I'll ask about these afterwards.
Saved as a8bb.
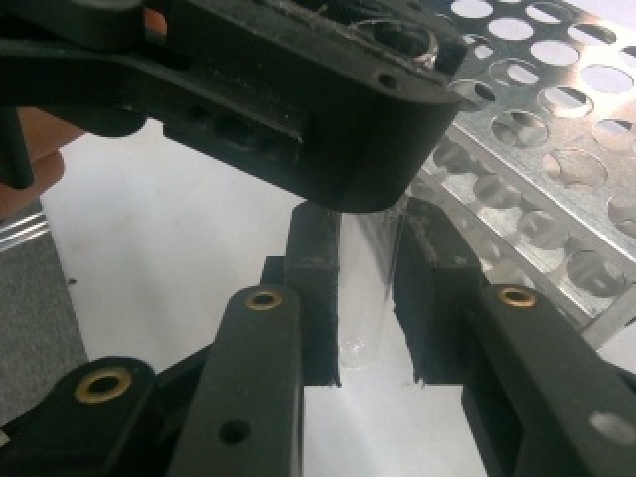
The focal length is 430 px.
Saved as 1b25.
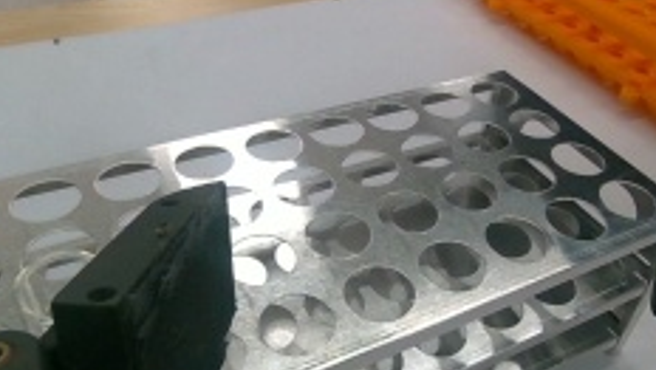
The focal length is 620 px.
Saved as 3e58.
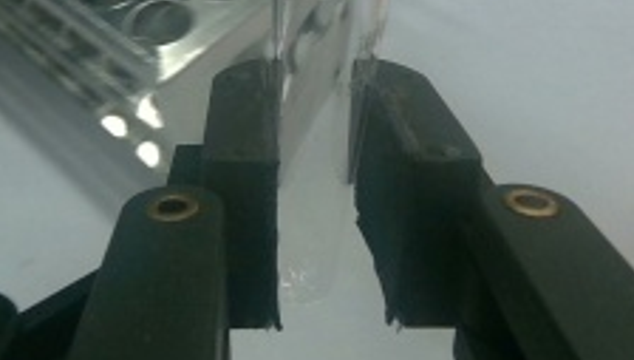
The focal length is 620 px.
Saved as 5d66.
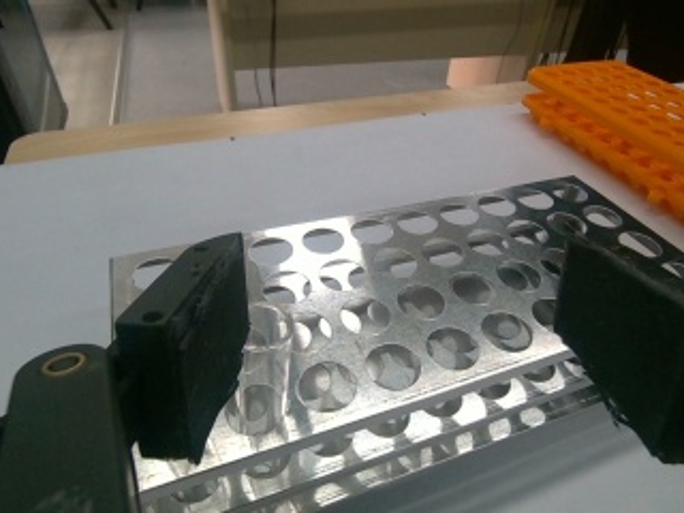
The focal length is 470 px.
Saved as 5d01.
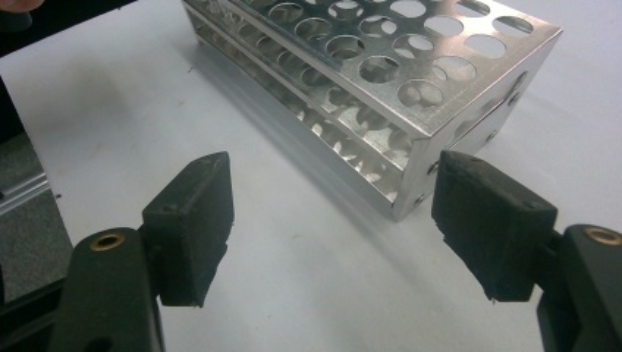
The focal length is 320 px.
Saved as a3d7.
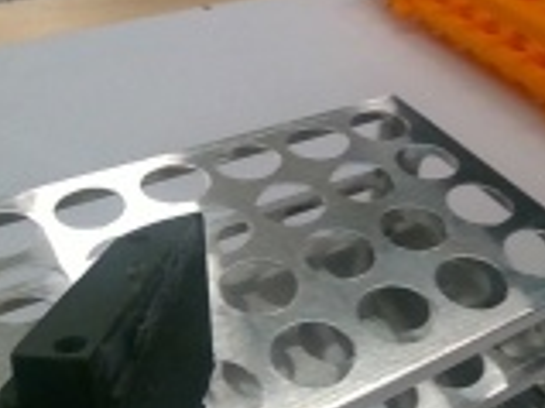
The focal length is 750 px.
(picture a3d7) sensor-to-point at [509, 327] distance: 16.9cm.
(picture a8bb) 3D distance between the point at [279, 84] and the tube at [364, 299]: 5.1cm.
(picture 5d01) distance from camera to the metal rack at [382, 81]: 14.1cm.
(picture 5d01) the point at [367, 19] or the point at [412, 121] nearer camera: The point at [412, 121].
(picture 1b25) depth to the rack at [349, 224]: 17.8cm.
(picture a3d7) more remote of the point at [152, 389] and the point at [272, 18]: The point at [272, 18].
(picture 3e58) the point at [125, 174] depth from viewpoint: 22.5cm.
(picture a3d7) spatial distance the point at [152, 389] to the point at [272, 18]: 40.8cm.
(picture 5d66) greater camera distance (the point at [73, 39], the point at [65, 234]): The point at [73, 39].
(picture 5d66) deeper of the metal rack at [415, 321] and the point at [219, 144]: The point at [219, 144].
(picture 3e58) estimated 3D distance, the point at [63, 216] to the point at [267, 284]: 16.1cm.
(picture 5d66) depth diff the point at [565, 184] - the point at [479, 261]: 5.4cm.
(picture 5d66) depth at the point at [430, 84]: 230.1cm.
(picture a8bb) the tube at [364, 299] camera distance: 9.3cm.
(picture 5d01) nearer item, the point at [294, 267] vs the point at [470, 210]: The point at [470, 210].
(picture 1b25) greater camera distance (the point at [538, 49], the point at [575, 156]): The point at [538, 49].
